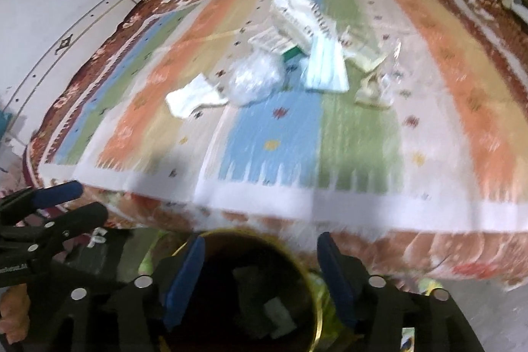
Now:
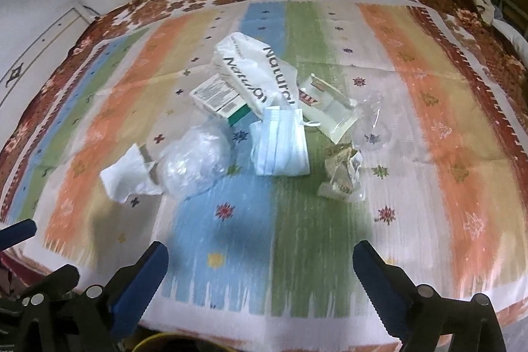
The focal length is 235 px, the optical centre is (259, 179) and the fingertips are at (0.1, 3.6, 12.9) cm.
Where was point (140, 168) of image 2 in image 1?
[206, 87]
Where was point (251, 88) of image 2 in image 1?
[301, 27]
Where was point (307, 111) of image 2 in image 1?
[344, 50]
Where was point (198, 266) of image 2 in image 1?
[255, 150]
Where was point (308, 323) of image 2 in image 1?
[351, 198]
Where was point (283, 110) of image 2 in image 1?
[327, 39]
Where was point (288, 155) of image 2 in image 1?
[331, 73]
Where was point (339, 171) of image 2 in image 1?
[372, 84]
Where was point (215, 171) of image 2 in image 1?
[273, 84]
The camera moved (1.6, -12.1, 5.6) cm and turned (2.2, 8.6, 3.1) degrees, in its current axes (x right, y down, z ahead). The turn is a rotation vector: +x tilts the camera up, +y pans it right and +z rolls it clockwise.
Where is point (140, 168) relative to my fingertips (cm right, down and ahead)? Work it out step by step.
Match in image 1: (206, 87)
Lens distortion: too large to triangulate
Estimated depth ≈ 30.5 cm
Right of the camera ≈ -17.2 cm
Down from the camera ≈ -1.6 cm
From the fingertips = (right, down, depth) - fingertips = (-17.2, -1.6, 30.5) - (0.1, 3.6, 12.9) = (-17.3, -5.2, 17.6) cm
Between the fingers? no
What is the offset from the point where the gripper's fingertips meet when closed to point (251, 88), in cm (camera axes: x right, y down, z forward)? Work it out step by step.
Match in image 1: (301, 27)
Lens distortion: too large to triangulate
Estimated depth ≈ 27.3 cm
Right of the camera ≈ -1.0 cm
Down from the camera ≈ -11.2 cm
From the fingertips = (right, down, depth) - fingertips = (-1.0, -11.2, 27.3) - (0.1, 3.6, 12.9) = (-1.1, -14.8, 14.4) cm
Between the fingers? no
